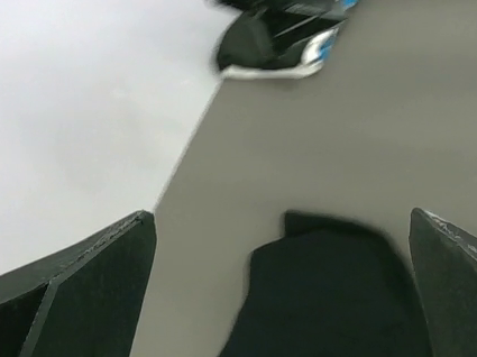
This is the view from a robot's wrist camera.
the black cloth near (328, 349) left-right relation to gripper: Right
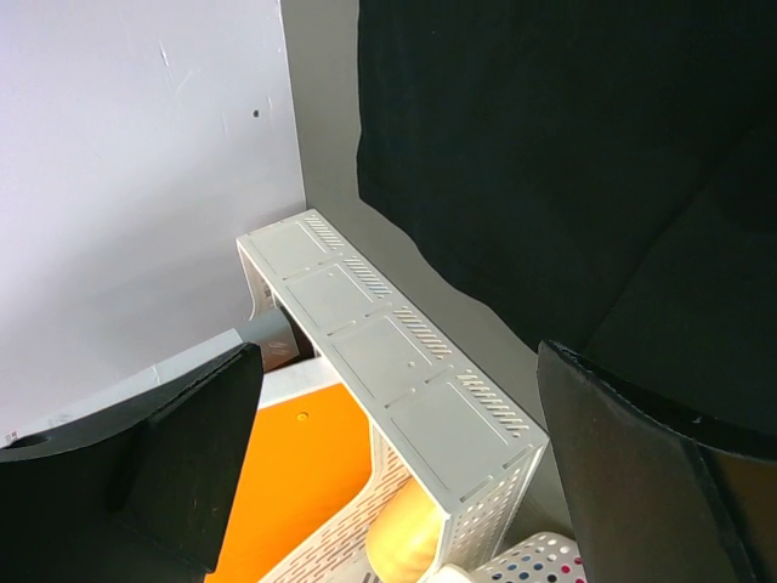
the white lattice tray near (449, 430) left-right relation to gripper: Right
